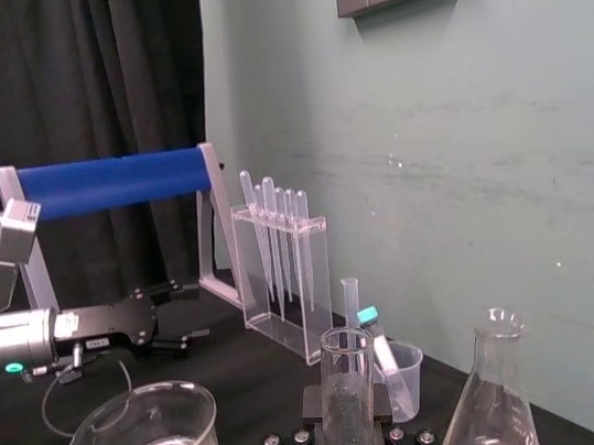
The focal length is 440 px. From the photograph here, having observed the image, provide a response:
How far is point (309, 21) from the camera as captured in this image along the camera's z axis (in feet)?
3.312

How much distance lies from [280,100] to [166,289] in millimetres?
771

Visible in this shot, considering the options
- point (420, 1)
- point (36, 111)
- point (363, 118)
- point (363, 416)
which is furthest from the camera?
point (36, 111)

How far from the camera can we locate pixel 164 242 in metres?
1.037

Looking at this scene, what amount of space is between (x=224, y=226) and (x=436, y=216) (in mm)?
399

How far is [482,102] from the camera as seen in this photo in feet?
2.296

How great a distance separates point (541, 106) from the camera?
62.4cm

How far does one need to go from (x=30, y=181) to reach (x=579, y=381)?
853 millimetres

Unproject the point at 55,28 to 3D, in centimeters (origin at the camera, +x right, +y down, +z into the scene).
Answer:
(-56.7, -45.7, 107.0)

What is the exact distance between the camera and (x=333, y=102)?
1.001 m

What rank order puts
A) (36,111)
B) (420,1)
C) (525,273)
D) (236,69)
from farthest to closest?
(236,69) > (36,111) > (420,1) > (525,273)

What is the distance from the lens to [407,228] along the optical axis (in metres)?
0.890

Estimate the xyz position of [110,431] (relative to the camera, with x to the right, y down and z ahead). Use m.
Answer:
(-0.133, 0.150, 0.308)

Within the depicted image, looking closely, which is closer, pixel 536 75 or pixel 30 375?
pixel 30 375

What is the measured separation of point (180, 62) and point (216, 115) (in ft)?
0.994

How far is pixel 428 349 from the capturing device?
0.908 meters

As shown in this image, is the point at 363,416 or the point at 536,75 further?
the point at 536,75

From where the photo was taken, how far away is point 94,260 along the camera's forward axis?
3.780 ft

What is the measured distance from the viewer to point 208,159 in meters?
0.729

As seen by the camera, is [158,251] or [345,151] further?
[158,251]

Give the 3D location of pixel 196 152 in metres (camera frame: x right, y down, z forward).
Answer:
(-0.162, -0.113, 0.722)

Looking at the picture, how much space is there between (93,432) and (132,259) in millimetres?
875

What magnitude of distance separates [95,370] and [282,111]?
797mm
